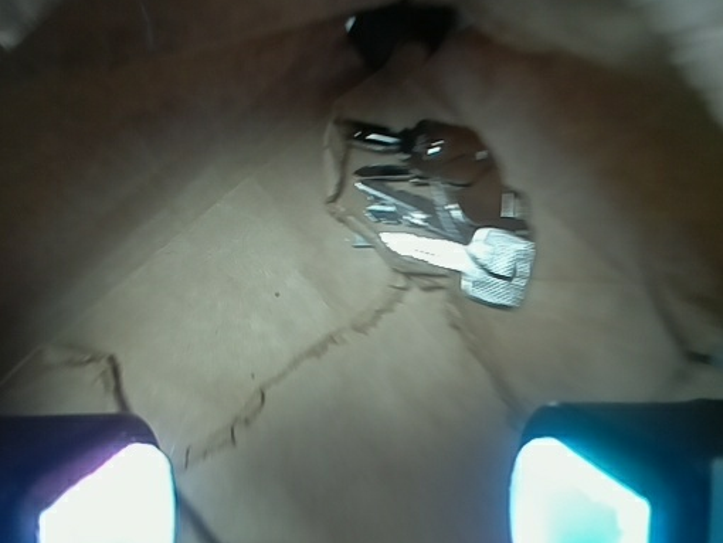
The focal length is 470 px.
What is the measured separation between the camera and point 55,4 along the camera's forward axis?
8.3cm

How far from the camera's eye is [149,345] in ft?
0.492

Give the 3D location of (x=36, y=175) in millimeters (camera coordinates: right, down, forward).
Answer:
(-98, -30, 132)

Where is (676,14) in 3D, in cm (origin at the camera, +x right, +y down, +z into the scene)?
(4.5, -3.6, 6.4)

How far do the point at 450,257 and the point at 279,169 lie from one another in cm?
6.7

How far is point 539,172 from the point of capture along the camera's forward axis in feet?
0.546

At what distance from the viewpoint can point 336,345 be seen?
155mm

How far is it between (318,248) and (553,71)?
0.313ft

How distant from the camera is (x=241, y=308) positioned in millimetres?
156

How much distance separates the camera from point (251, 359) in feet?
0.498

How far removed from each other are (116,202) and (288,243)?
0.197 feet

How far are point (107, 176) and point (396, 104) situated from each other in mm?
103

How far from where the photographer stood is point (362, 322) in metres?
0.157

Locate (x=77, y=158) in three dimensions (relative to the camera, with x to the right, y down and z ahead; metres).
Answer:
(-0.089, -0.036, 0.139)

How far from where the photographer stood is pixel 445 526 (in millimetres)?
141

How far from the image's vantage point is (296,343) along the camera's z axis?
6.06 inches

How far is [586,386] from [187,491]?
13.2 centimetres

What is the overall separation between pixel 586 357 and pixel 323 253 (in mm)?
94
